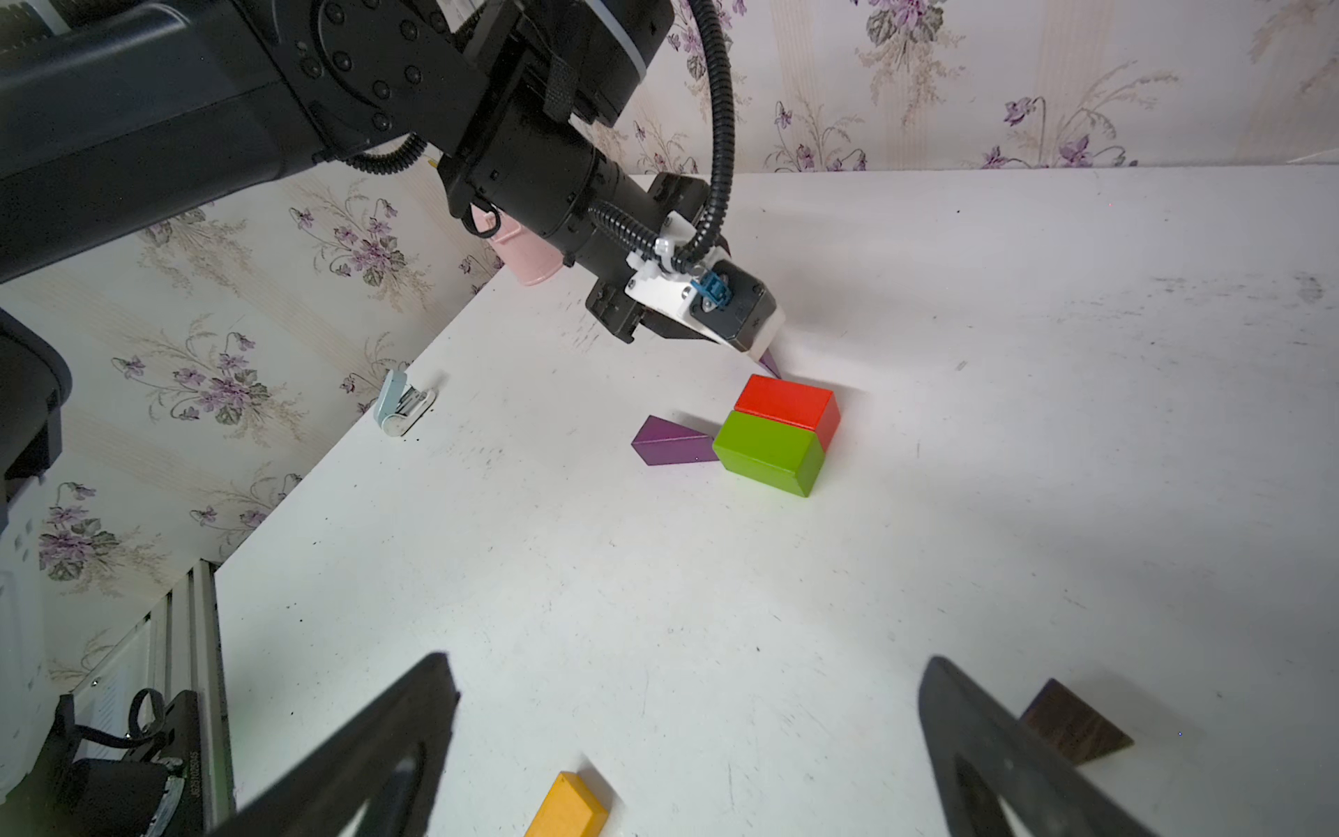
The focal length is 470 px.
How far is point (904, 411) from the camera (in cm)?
29.5
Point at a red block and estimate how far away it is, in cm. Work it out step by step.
Location: (788, 402)
Edges: (747, 383), (837, 426)
Size in the image = √((837 - 747)² + (426 - 383)²) = 100 px
Actual size ≈ 6.3 cm
Distance = focal length × actual size / size in the image = 470 × 6.3 / 100 = 29.6 cm
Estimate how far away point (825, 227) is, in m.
0.428
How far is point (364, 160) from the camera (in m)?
0.236
